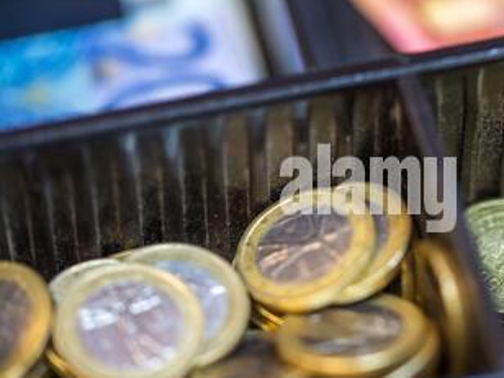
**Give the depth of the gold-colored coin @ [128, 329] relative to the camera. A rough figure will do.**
308 millimeters

